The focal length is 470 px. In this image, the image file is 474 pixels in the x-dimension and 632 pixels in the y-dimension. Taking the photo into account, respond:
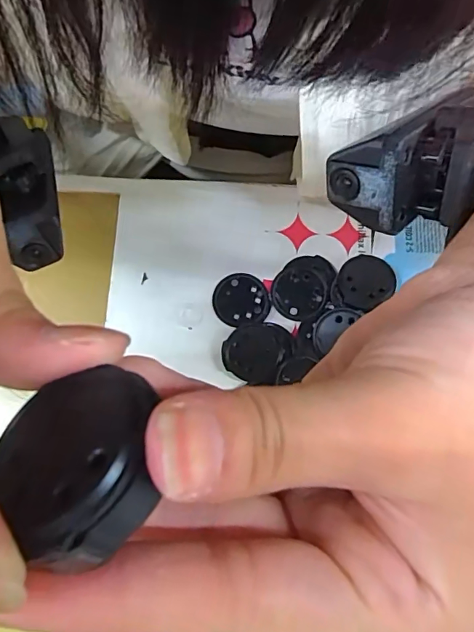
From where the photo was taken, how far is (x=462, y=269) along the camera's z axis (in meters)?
0.113

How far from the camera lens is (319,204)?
0.870 ft

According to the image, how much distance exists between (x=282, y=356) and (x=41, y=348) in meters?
0.173

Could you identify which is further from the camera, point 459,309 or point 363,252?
point 363,252

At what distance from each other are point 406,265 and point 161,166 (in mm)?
172

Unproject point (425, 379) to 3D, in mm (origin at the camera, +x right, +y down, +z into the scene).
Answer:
(32, 11, 80)

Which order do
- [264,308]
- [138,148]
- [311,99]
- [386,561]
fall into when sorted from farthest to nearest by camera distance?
1. [138,148]
2. [264,308]
3. [311,99]
4. [386,561]

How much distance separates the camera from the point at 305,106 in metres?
0.188

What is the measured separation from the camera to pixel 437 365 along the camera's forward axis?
0.268 ft

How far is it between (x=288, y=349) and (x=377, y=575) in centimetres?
16.5

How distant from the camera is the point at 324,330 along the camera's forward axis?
0.245m

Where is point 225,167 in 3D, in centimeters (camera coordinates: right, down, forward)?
(-0.7, -9.7, 30.7)

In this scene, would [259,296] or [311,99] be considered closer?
[311,99]

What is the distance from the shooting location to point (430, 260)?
25.6cm

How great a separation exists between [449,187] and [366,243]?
11.3 cm

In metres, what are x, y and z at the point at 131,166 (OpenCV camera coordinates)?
(-0.070, -0.099, 0.309)

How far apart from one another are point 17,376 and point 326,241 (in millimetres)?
207

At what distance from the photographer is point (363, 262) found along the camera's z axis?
25.0 centimetres

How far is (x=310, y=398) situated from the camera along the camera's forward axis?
0.082 metres

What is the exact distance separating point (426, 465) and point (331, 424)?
0.016m

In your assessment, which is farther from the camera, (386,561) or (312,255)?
(312,255)

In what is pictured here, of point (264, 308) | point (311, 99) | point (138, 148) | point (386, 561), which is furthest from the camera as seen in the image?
point (138, 148)

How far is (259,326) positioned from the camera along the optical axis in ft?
0.817
